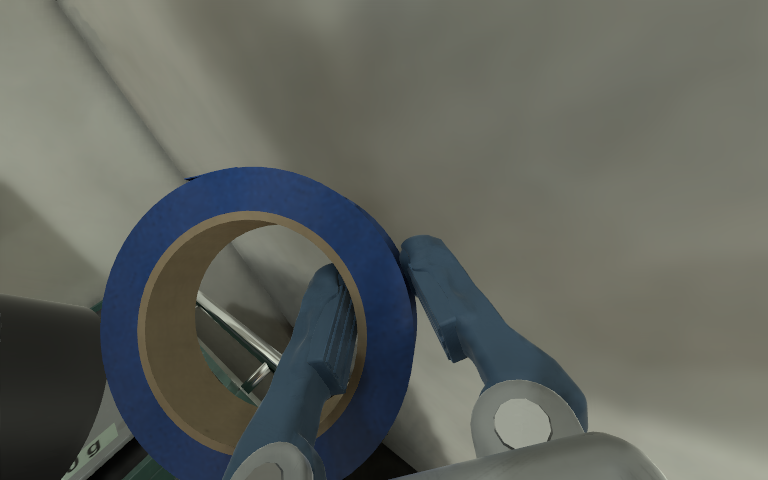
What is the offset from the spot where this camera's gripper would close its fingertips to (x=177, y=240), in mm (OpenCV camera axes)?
(-71, -13, -7)

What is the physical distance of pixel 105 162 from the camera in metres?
0.596

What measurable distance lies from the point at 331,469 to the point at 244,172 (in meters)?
0.101

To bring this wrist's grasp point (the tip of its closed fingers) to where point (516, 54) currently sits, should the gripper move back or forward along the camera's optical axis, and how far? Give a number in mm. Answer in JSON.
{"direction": "forward", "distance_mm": 35}

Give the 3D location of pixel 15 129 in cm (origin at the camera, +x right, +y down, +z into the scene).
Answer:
(-56.9, -17.1, 51.5)

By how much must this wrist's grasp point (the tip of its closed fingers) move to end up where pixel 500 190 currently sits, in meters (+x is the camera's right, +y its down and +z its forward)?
(0.074, -0.044, 0.087)

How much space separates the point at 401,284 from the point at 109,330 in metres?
0.106

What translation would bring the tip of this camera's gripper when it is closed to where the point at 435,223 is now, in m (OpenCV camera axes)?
(0.043, -0.026, 0.147)

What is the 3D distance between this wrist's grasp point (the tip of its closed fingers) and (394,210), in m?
0.176

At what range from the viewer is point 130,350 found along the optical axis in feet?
0.385

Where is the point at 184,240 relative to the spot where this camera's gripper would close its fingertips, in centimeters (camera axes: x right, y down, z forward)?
(-6.8, -1.3, -0.7)

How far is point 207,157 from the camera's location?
0.521 metres

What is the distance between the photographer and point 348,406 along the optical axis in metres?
0.106

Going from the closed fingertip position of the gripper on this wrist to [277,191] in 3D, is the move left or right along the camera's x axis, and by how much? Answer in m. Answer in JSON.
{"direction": "left", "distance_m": 0.035}

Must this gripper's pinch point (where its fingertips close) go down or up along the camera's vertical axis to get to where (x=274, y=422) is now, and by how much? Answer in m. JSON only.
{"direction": "down", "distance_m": 0.029}

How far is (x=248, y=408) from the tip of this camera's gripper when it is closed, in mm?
78

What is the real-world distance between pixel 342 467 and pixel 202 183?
0.344ft

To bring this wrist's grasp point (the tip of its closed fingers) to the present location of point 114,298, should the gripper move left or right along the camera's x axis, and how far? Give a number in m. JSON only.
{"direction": "left", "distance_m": 0.095}

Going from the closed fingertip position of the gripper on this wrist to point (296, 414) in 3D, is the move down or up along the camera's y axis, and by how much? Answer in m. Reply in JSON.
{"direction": "down", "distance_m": 0.028}

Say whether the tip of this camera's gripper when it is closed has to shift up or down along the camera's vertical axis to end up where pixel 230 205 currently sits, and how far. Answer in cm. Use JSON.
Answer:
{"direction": "up", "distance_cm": 2.5}
